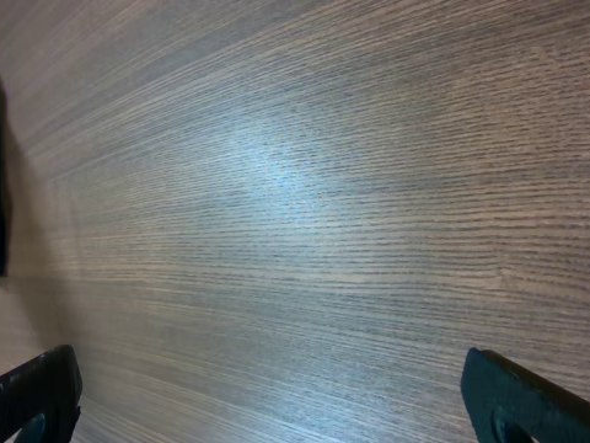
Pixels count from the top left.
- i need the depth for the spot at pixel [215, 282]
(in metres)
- 0.268 m
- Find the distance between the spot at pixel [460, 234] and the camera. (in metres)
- 0.177 m
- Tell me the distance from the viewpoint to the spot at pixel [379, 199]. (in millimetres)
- 197 mm
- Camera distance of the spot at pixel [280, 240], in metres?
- 0.233 m
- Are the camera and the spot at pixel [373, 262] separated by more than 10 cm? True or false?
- true
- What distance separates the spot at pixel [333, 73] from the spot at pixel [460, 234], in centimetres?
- 10.2 cm
